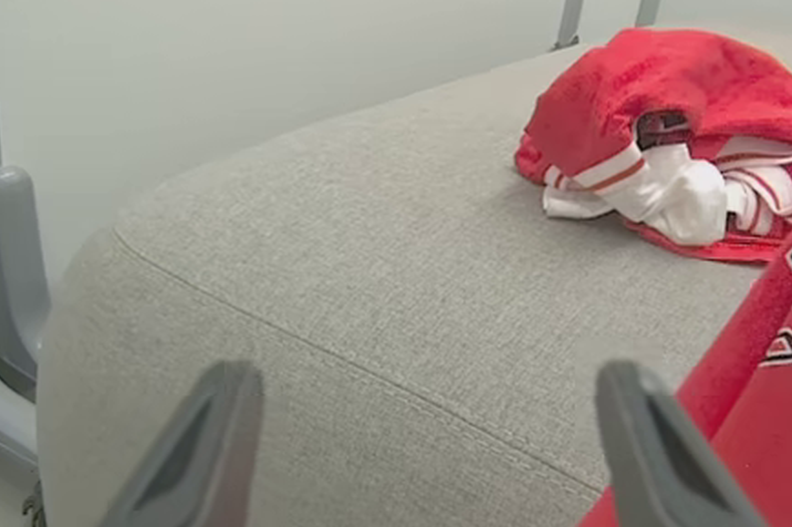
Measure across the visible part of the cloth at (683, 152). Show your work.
True span ≈ 10.7 cm
Edges: (659, 241), (715, 35)
Span in pixels = √((715 - 659)² + (241 - 35)²) = 213 px
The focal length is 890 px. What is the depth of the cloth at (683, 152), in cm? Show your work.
Distance = focal length × true span / span in pixels = 890 × 10.7 / 213 = 44.7 cm
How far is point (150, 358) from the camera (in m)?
0.433
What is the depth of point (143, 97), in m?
0.819
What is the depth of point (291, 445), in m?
0.394
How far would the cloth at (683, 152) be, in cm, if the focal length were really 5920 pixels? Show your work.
Distance = focal length × true span / span in pixels = 5920 × 10.7 / 213 = 297.4 cm
